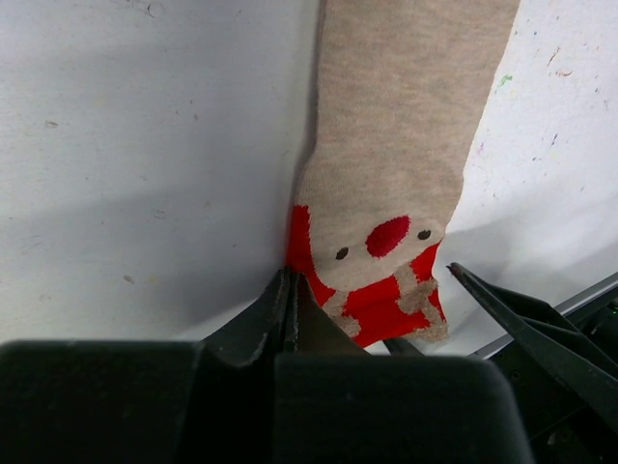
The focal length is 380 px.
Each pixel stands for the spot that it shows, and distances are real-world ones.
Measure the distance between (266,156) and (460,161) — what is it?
9.3 cm

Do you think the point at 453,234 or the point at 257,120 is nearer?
the point at 257,120

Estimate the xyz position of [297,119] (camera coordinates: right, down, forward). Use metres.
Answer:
(-0.003, -0.037, 0.122)

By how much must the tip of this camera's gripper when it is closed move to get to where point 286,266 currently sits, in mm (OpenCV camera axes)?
(-3, -5, 1)

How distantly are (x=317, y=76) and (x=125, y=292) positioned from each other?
93 mm

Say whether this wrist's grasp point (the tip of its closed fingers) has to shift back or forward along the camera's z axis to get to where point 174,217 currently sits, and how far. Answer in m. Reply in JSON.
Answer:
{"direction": "back", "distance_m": 0.031}

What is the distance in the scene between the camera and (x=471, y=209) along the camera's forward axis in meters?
0.201

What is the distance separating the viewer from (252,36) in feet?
0.337

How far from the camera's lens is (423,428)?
0.030 metres

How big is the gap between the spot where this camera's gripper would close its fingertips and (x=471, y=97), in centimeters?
10.3

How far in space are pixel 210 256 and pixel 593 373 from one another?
0.549 feet

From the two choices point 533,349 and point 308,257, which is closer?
point 308,257

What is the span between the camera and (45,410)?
0.031 m

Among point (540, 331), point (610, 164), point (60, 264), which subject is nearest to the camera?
point (60, 264)

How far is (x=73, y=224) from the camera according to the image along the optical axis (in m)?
0.104

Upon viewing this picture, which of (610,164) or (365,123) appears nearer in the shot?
(365,123)

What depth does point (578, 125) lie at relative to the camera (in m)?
0.212

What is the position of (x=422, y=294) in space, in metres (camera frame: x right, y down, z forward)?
(0.058, 0.030, 0.190)

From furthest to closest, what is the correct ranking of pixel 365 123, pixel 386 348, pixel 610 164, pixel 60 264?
pixel 610 164, pixel 386 348, pixel 365 123, pixel 60 264

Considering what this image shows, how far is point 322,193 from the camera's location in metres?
0.137

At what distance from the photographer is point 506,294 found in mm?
203

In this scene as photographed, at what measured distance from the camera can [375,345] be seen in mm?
220

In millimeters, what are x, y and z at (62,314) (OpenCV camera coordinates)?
(-76, 25, 116)

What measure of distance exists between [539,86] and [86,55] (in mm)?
187

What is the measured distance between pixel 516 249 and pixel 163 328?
0.740 feet

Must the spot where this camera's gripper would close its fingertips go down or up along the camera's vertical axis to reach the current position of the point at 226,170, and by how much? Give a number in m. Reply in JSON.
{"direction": "up", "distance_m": 0.038}

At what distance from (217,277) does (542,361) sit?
0.486 feet
